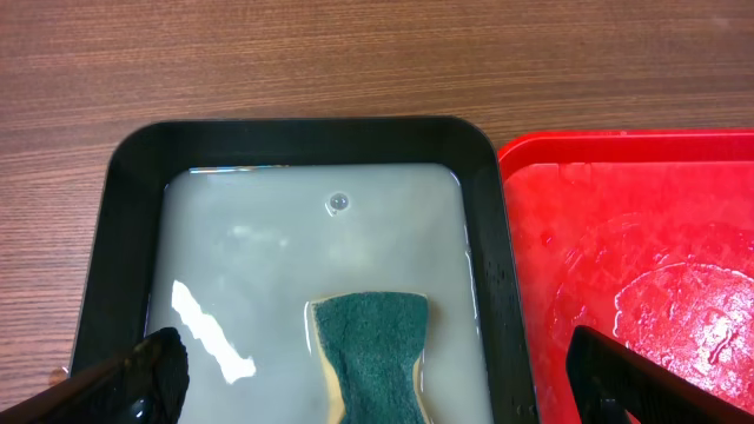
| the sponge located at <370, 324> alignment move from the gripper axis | 0.3 cm left, then 5.9 cm down. |
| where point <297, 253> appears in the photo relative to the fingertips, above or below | Above. |
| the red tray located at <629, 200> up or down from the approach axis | Down. |
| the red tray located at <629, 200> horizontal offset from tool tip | 15.2 cm right. |
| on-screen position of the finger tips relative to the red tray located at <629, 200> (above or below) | Below. |
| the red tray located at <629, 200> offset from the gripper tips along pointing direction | 13.8 cm. |
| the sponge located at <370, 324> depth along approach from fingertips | 7.4 cm. |
